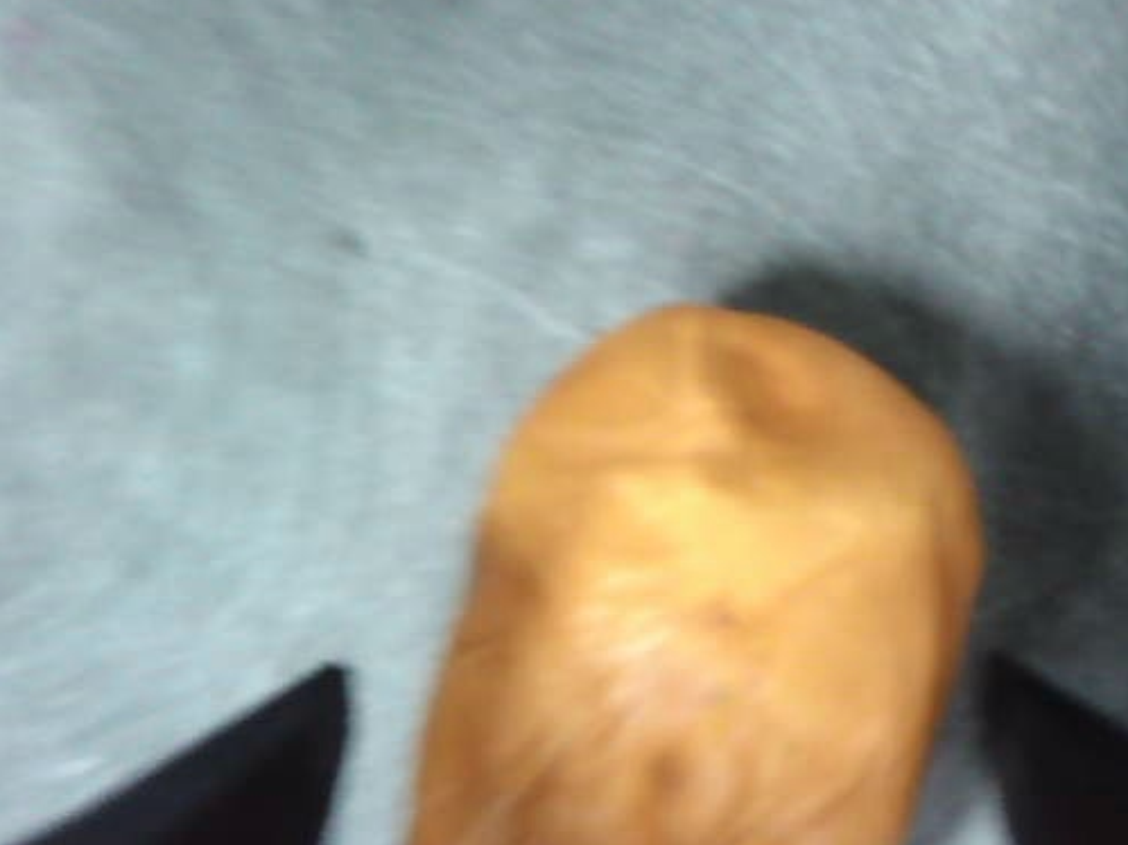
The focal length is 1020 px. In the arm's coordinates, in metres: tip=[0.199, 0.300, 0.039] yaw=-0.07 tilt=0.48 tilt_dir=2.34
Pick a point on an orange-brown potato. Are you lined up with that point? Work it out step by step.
Orange-brown potato: pixel (701, 656)
Where the gripper would land: (670, 693)
Error right in the image ~ 0.015 m
Error up in the image ~ 0.014 m
Image right, in the arm's axes = (cos(yaw), sin(yaw)) = (cos(-0.07), sin(-0.07)) = (0.998, -0.070)
Image up, in the arm's axes = (-sin(yaw), cos(yaw)) = (0.070, 0.998)
Move = error right * image right + error up * image up = 0.015 * (0.998, -0.070) + 0.014 * (0.070, 0.998) = (0.016, 0.013) m
Goal = tip + move = (0.199, 0.300) + (0.016, 0.013) = (0.215, 0.313) m
Distance to move = sqrt(0.016**2 + 0.013**2) = 0.021 m
Lined up (within 0.02 m)? 0.021 >= 0.02, so no
